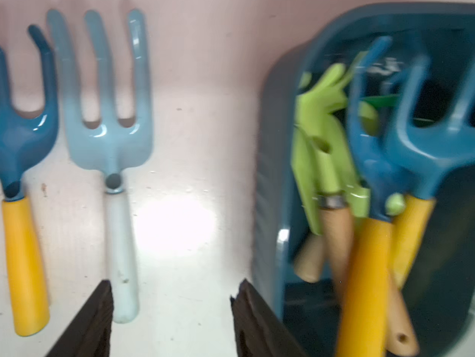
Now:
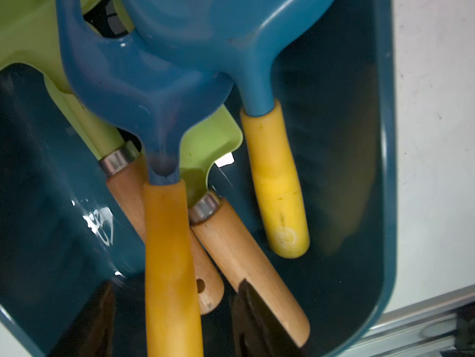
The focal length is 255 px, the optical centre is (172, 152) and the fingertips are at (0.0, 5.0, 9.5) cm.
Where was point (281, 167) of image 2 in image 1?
[417, 232]
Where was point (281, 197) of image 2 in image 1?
[408, 251]
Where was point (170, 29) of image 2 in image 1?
[411, 146]
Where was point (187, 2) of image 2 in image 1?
[424, 136]
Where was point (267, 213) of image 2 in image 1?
[392, 260]
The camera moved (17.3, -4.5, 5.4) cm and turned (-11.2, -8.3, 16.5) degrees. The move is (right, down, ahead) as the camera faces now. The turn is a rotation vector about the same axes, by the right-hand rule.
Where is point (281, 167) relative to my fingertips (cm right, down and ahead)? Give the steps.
Match in image 1: (417, 232)
Lens distortion: small
Without the rotation = (417, 232) rotated by (11.2, 8.3, -16.5) degrees = (503, 101)
Disparity in x = 503 - 281 = 222 px
Pixels from centre = 503 - 172 = 331 px
Depth = (focal length * move right - pixels from centre * move ahead) / disparity = (255 * 17.3 - 331 * 5.4) / 222 = (4411.5 - 1787.4) / 222 = 2624.1 / 222 = 11.8 cm
Right of the camera = (x - centre x) * depth / focal length = (281 - 172) * 11.8 / 255 = 5.0 cm
Down from the camera = (y - centre y) * depth / focal length = (167 - 152) * 11.8 / 255 = 0.7 cm
Offset = (right, down, depth) - fingertips = (5.0, 0.7, 11.8) - (0.0, 5.0, 9.5) = (5.0, -4.3, 2.3) cm
Between the fingers? no
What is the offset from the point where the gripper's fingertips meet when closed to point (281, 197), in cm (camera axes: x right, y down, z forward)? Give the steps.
Match in image 1: (408, 251)
Lens distortion: small
Without the rotation = (408, 251) rotated by (11.2, 8.3, -16.5) degrees = (492, 125)
Disparity in x = 492 - 281 = 211 px
Pixels from centre = 492 - 172 = 320 px
Depth = (focal length * move right - pixels from centre * move ahead) / disparity = (255 * 17.3 - 320 * 5.4) / 211 = (4411.5 - 1728) / 211 = 2683.5 / 211 = 12.7 cm
Right of the camera = (x - centre x) * depth / focal length = (281 - 172) * 12.7 / 255 = 5.4 cm
Down from the camera = (y - centre y) * depth / focal length = (197 - 152) * 12.7 / 255 = 2.2 cm
Offset = (right, down, depth) - fingertips = (5.4, 2.2, 12.7) - (0.0, 5.0, 9.5) = (5.4, -2.8, 3.2) cm
Between the fingers? no
